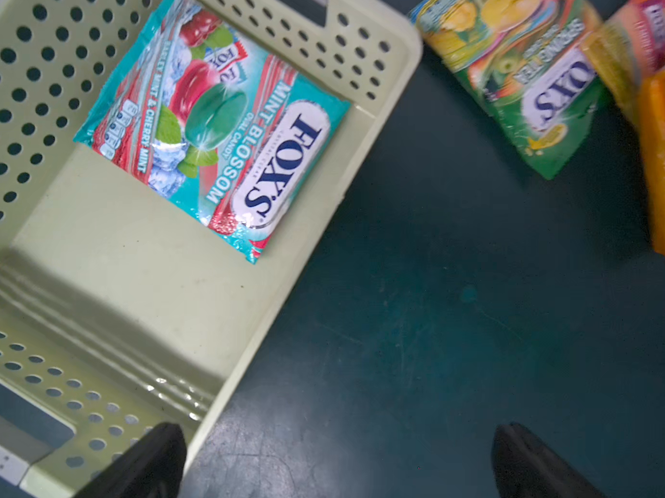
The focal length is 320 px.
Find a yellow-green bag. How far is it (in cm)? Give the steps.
Location: (521, 77)
Opposite edges: (475, 100), (591, 5)
Apparent size = √((591 - 475)² + (100 - 5)²) = 150 px
Real size ≈ 12.3 cm
Depth = focal length · real size / apparent size = 320 · 12.3 / 150 = 26.2 cm
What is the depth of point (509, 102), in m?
0.255
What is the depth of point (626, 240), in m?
0.273
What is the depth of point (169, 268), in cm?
24.7
